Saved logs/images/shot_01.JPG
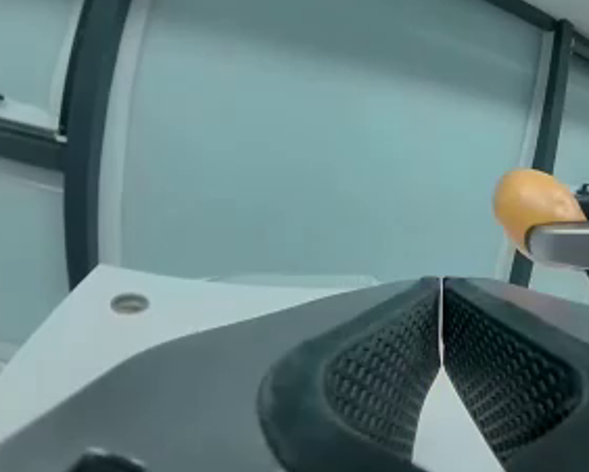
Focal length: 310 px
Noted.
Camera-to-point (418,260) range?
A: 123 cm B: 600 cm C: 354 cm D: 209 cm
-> A
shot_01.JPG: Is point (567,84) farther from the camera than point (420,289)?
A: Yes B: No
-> A
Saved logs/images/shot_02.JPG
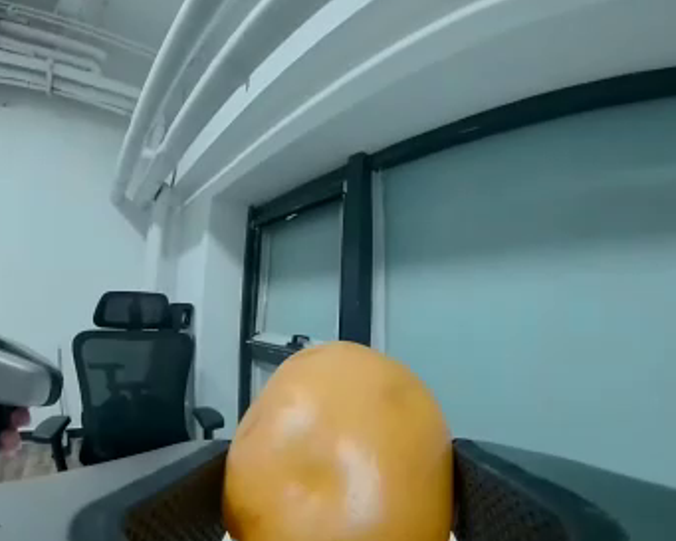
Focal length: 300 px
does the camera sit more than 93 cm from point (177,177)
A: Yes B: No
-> A
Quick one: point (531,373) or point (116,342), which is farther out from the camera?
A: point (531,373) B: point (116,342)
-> B
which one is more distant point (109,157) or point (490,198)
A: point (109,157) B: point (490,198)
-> A
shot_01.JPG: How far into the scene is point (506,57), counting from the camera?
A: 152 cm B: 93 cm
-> B
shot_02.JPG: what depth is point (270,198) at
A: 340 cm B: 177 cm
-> B
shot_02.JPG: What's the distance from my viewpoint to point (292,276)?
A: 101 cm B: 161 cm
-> B
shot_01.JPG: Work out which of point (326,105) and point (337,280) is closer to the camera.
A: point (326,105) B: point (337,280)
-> A
